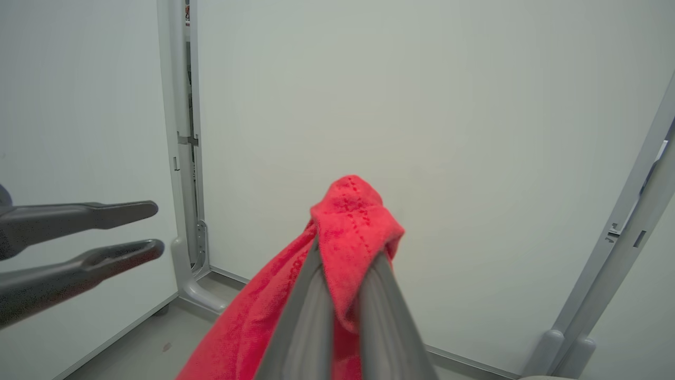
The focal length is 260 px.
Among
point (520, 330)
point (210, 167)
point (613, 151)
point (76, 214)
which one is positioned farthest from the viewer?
point (210, 167)

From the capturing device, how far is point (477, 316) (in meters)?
0.603

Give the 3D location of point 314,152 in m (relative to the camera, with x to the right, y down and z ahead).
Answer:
(-0.054, -0.088, 0.628)

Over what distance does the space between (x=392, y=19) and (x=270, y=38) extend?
0.268 metres

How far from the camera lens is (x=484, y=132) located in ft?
1.645

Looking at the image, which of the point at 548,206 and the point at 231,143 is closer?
the point at 548,206

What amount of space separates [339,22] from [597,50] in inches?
17.98

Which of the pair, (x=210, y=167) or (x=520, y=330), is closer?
(x=520, y=330)

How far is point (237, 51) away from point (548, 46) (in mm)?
632

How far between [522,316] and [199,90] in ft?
3.159

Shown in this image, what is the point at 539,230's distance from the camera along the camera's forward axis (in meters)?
0.516

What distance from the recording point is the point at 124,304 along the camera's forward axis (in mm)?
580

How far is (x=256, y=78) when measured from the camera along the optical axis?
2.021ft

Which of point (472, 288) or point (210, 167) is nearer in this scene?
point (472, 288)

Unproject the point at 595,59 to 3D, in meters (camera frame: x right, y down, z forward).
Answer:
(0.437, -0.220, 0.414)

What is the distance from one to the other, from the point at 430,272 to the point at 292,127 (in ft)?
1.569

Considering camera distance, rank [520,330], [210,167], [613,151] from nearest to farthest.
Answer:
[613,151] → [520,330] → [210,167]

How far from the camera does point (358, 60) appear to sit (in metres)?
0.532

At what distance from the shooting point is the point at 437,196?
56.4 centimetres

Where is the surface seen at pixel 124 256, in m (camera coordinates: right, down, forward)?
(-0.106, 0.034, 0.126)

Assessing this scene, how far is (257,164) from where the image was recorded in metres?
0.689

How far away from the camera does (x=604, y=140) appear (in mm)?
443

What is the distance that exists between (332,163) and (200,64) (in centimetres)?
42.7
